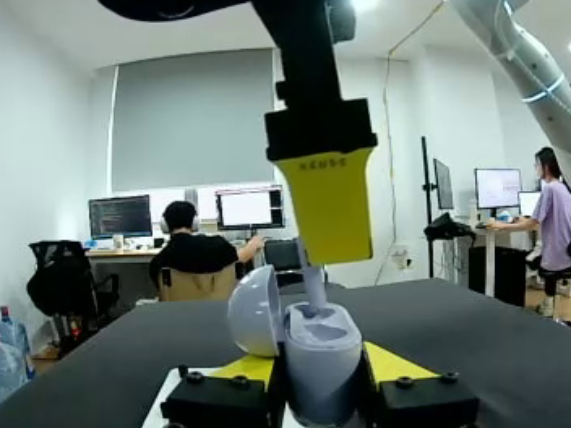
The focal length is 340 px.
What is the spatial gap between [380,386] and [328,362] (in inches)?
0.72

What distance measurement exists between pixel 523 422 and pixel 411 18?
9.370 feet

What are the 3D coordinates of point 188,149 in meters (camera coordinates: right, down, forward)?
(-0.843, -0.552, 2.854)

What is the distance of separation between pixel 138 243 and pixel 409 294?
91.17 inches

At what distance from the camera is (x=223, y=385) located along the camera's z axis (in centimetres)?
8.1

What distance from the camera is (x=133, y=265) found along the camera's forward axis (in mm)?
2569

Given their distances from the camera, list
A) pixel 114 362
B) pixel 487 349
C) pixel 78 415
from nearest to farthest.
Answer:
pixel 78 415 < pixel 487 349 < pixel 114 362

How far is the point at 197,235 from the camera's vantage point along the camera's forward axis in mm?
1670

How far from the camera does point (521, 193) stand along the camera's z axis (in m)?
2.357

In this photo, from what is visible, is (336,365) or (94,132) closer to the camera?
(336,365)

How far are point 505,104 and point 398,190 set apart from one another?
4.986 ft

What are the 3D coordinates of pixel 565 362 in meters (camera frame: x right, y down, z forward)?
(0.282, 0.155, 0.237)

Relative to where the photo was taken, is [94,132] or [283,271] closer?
[283,271]

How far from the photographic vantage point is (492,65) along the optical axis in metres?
2.818

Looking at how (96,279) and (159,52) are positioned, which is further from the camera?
(159,52)

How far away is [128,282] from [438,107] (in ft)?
10.135

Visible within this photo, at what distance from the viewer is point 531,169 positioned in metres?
2.840

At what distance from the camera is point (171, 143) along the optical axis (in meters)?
2.847

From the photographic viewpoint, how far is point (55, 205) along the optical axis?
230.7 centimetres

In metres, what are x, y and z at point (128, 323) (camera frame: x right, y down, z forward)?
(-0.281, 0.191, 0.540)

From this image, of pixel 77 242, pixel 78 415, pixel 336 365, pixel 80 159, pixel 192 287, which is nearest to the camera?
pixel 336 365

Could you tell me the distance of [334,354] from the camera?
0.094 meters

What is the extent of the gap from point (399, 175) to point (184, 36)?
7.423 ft
